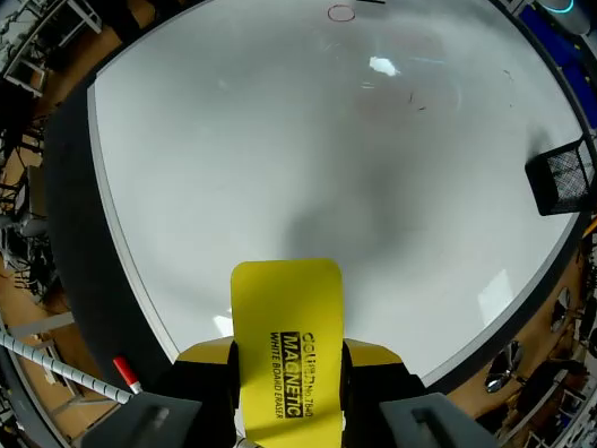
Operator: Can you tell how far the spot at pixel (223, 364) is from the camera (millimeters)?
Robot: 72
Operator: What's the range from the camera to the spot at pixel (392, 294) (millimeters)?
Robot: 190
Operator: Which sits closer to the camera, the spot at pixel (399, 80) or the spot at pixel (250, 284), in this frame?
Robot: spot at pixel (250, 284)
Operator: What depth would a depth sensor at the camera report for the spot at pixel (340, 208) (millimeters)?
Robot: 197
